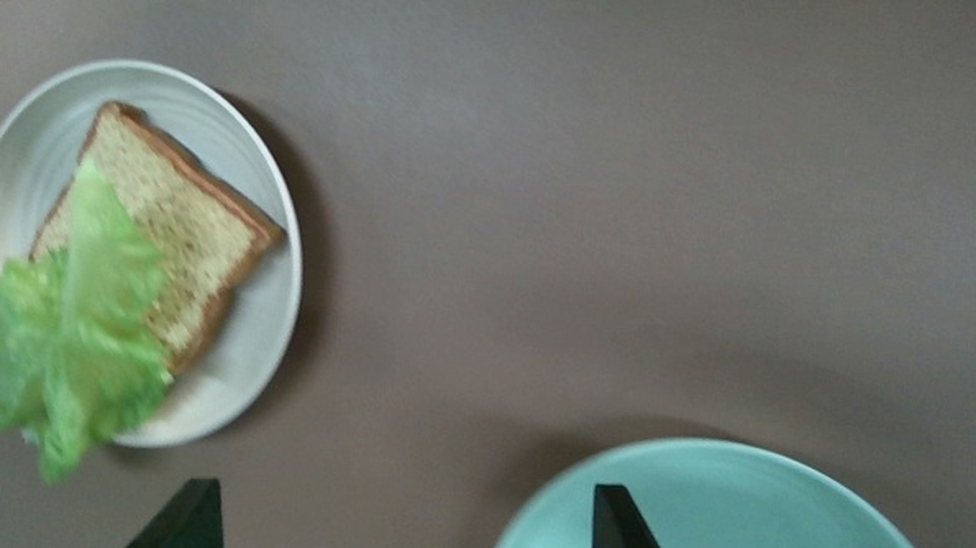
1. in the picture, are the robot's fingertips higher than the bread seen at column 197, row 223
No.
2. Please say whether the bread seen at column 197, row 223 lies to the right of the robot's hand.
No.
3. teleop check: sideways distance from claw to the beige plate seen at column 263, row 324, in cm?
Left 8.7 cm.
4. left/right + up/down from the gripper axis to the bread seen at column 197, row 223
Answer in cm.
Left 11.7 cm, up 6.3 cm.
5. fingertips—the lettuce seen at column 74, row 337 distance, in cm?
23.9 cm.
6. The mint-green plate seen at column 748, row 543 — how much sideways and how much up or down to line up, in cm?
Right 14.5 cm, down 8.0 cm.
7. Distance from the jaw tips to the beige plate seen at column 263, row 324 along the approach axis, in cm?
17.0 cm.
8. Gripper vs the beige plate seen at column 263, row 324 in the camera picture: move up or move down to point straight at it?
Up.
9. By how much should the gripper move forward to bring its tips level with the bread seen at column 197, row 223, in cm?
16.4 cm.
